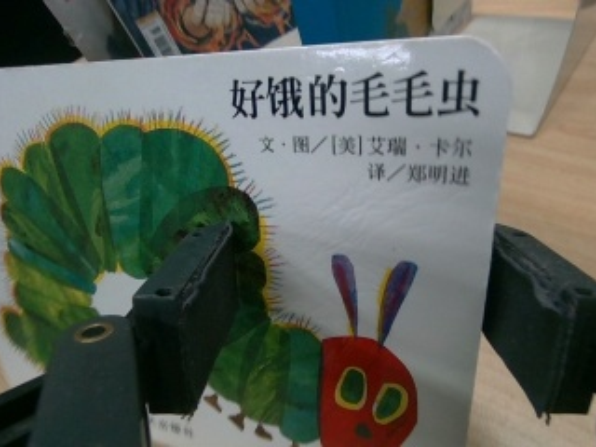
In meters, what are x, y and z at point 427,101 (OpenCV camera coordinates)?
(0.021, -0.020, 0.066)

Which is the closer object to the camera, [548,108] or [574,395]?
[574,395]

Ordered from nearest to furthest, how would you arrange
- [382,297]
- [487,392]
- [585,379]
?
[585,379] → [382,297] → [487,392]

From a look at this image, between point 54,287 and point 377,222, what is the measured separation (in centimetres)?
12.0

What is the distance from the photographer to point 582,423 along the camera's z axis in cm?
12.0

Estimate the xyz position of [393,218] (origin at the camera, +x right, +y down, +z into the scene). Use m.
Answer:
(0.018, -0.001, 0.076)

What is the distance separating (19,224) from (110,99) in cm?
7.0

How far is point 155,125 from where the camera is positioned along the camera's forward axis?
9.3 centimetres

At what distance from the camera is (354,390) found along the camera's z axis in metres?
0.094

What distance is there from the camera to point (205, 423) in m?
0.120

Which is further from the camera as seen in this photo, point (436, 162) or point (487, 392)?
point (487, 392)

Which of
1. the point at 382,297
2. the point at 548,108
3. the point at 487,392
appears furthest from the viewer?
the point at 548,108

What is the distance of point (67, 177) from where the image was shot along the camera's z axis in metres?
0.113

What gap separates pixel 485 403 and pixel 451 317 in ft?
0.244

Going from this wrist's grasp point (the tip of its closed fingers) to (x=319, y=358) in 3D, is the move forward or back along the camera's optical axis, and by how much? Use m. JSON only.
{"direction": "back", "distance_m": 0.018}

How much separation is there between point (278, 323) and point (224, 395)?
0.099ft

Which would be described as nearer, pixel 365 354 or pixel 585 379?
pixel 585 379

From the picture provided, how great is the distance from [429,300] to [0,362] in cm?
20.2

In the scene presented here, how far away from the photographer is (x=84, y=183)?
110 mm

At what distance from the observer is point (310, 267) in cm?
8.7

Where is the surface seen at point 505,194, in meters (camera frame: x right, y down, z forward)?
(0.099, -0.014, 0.187)

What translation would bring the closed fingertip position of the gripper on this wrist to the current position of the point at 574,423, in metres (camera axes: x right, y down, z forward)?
(0.071, 0.056, 0.009)

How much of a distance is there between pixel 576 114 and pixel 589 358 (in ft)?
0.650

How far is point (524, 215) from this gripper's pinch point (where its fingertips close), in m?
0.108

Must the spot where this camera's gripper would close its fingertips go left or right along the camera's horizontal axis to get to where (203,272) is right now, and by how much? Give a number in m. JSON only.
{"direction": "left", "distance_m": 0.032}

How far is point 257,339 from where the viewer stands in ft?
0.322

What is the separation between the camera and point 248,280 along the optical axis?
0.095 metres
